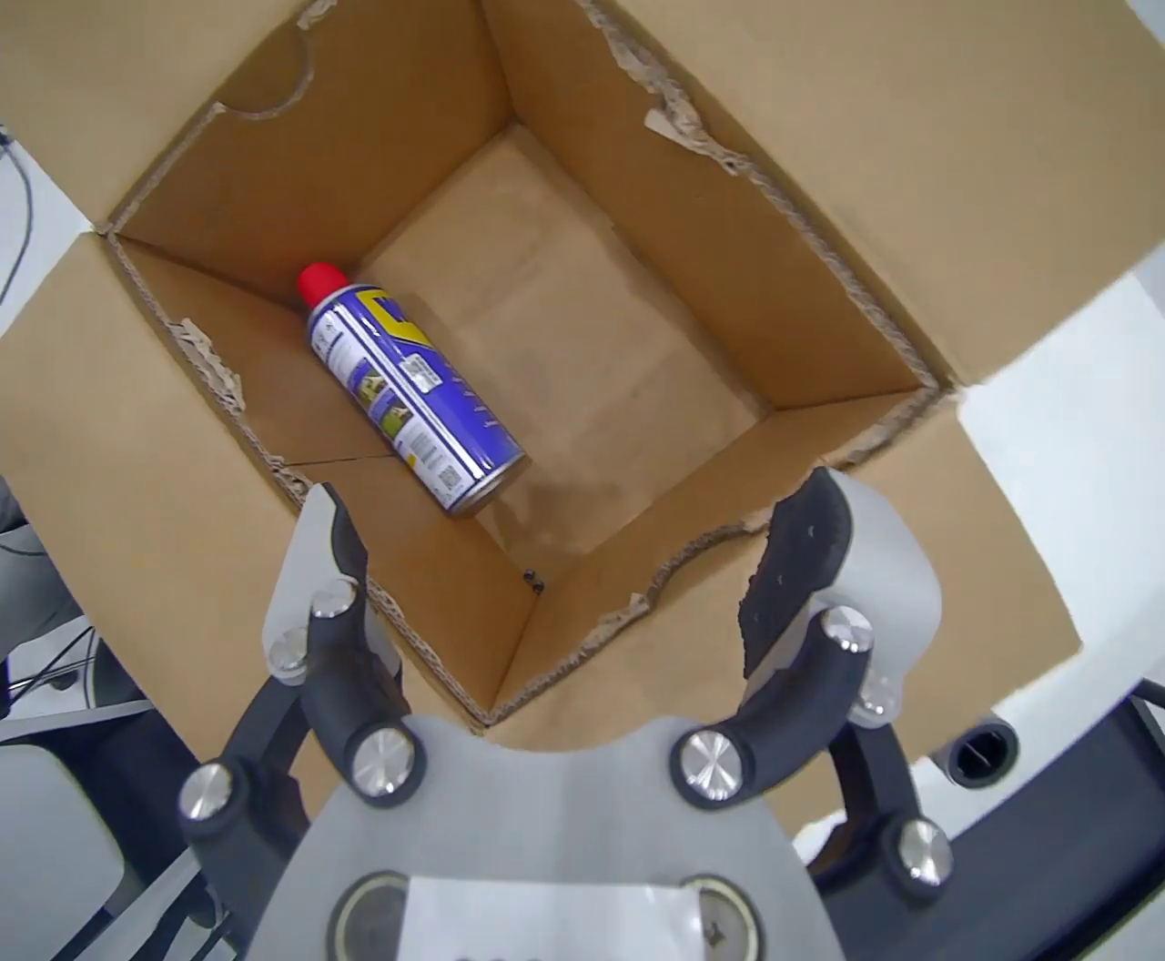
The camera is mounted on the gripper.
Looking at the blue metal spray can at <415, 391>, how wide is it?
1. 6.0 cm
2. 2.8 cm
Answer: 1
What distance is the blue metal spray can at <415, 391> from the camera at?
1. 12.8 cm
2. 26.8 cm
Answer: 2
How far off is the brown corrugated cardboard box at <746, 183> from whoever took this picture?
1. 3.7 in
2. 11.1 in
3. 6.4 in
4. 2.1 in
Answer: 3
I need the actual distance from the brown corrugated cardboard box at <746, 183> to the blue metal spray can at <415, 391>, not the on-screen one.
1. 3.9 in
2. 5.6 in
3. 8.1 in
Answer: 3
